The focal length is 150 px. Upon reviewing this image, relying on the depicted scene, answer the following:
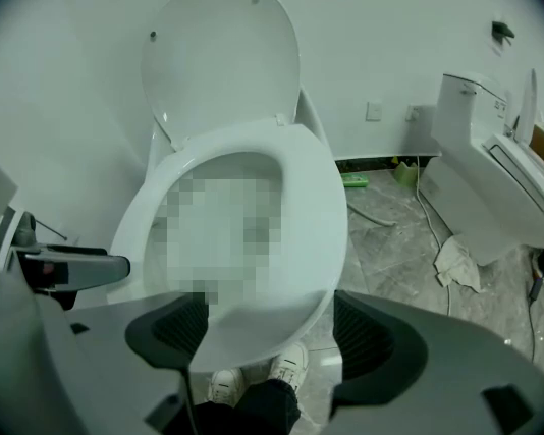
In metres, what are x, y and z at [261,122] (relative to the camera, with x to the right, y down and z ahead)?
(-0.024, -0.212, 0.311)

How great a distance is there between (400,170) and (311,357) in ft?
3.175

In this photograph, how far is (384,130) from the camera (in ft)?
2.040

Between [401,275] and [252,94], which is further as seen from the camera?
[401,275]

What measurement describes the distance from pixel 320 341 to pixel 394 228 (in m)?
0.534

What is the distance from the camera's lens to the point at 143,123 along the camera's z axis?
548 millimetres

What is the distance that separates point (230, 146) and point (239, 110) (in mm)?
103

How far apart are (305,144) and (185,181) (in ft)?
0.829

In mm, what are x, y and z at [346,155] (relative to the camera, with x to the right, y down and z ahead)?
(404, -335, 746)

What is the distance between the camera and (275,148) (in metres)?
0.257

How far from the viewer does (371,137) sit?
657mm

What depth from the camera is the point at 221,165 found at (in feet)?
1.061

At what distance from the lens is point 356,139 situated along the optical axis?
67.2cm

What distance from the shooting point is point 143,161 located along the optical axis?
0.701 m

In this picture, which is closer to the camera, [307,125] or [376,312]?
[376,312]

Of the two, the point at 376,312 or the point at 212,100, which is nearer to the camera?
the point at 376,312

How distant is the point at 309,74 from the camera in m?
0.464
